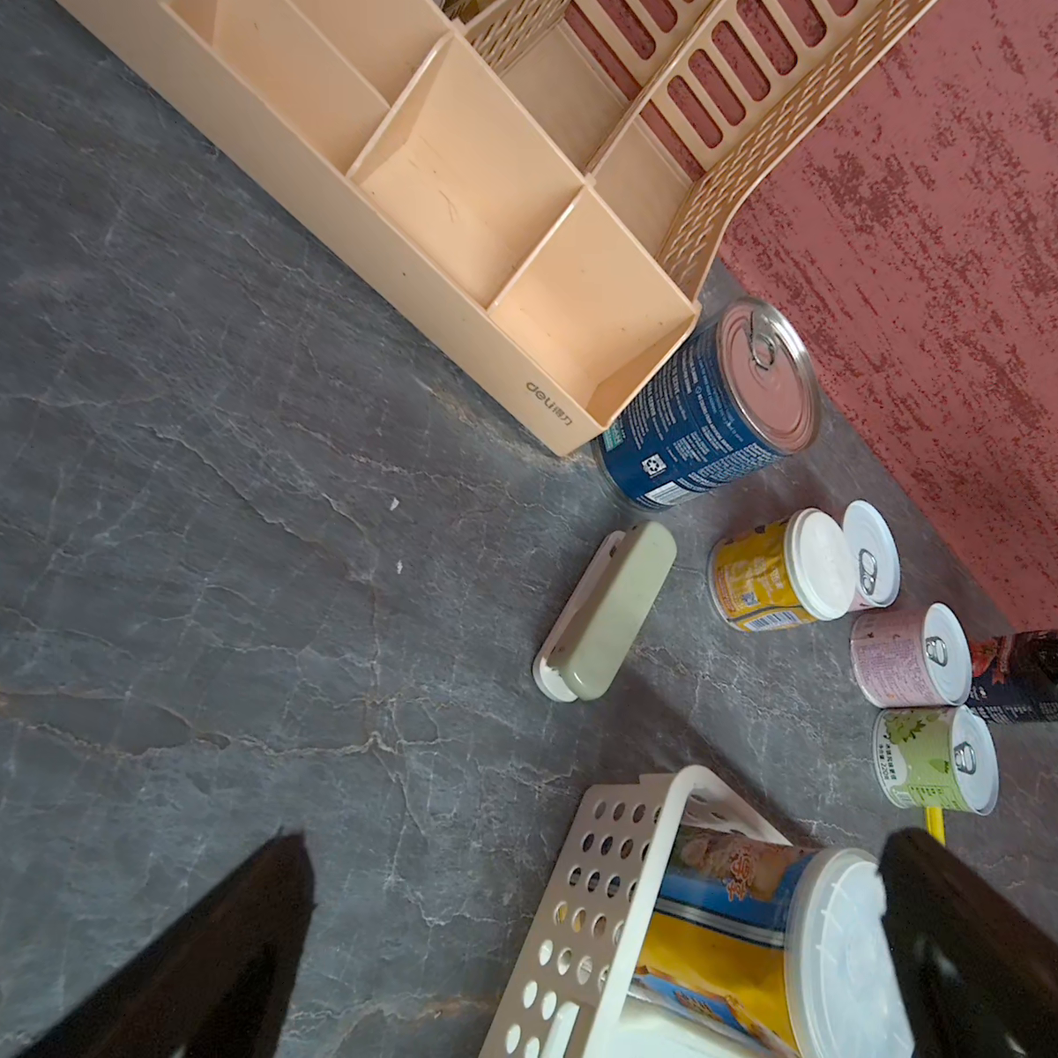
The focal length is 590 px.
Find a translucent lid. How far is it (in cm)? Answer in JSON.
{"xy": [840, 972], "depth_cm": 19.0}
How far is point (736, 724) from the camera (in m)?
0.40
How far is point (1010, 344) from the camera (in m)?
0.52
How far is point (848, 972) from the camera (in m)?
0.19
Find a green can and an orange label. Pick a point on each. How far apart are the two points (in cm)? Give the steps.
Green can: at (934, 751), depth ≈ 45.1 cm
Orange label: at (757, 600), depth ≈ 38.8 cm
Gap in the image plane ≈ 19.0 cm
Depth gap = 45.1 - 38.8 = 6.3 cm
Straight-line distance = sqrt(gap in the image plane^2 + depth gap^2) = sqrt(19.0^2 + 6.3^2) = 20.0 cm
